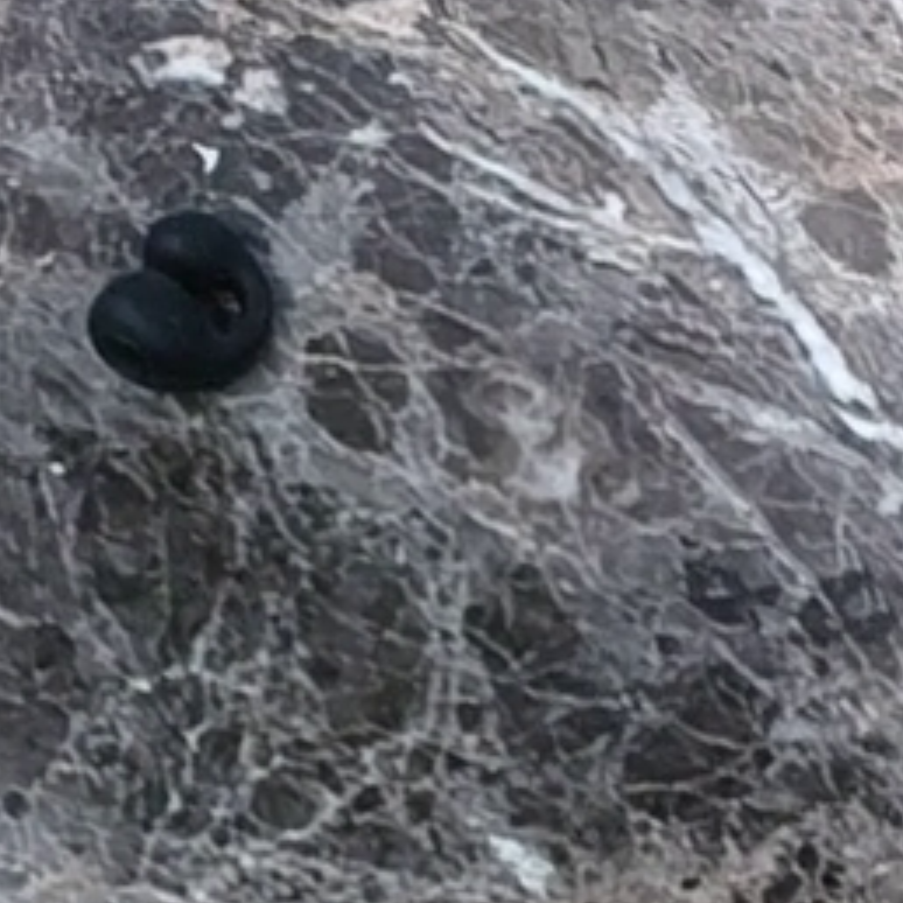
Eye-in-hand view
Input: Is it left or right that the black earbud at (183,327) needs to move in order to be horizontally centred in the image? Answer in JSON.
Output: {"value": "right"}
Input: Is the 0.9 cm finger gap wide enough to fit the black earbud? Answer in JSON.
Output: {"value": false}
